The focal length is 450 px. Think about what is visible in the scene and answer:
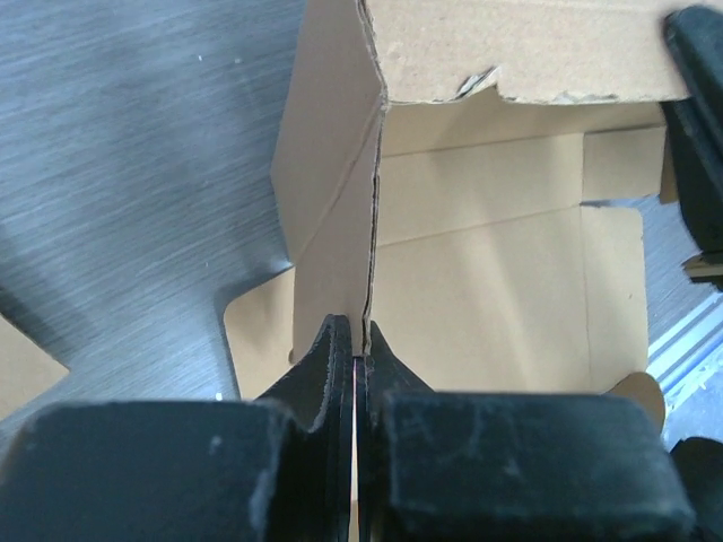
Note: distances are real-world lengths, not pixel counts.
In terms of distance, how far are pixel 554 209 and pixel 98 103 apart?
327mm

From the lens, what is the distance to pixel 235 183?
10.56 inches

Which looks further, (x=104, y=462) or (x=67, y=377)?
(x=67, y=377)

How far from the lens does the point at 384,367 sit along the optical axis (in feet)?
0.324

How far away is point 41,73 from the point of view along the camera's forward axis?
0.222 meters

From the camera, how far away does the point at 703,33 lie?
0.140m

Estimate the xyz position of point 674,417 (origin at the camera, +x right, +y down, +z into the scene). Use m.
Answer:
(0.352, 0.162, 0.494)

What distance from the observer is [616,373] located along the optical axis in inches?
16.71

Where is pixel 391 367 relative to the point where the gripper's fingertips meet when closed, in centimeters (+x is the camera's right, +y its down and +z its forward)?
(1.0, 0.3, -5.1)

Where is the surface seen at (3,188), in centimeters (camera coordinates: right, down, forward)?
(-18.0, -4.3, 22.1)

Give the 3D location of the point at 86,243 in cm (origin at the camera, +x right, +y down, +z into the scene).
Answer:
(-15.0, -1.6, 23.8)

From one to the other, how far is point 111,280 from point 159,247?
0.102ft

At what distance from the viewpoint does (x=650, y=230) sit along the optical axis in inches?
17.45

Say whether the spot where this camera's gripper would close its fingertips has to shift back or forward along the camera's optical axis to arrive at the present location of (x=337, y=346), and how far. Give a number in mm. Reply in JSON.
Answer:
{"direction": "back", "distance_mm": 35}

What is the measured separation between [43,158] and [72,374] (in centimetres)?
11.6

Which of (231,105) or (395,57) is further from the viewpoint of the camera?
(231,105)

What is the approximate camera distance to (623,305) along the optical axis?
414mm

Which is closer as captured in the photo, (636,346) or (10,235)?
(10,235)

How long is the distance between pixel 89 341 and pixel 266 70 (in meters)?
0.188

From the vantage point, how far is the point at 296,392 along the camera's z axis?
0.277 ft

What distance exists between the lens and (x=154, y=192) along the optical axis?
0.250 metres

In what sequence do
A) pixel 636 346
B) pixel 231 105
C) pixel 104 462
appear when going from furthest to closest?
pixel 636 346, pixel 231 105, pixel 104 462

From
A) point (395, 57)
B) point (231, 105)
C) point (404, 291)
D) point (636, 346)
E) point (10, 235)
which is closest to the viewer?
point (395, 57)

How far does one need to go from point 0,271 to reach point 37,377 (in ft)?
0.194

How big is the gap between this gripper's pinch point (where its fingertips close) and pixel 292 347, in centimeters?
14.0

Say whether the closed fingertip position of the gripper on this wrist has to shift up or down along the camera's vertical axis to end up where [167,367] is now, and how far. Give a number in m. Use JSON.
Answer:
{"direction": "down", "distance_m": 0.038}
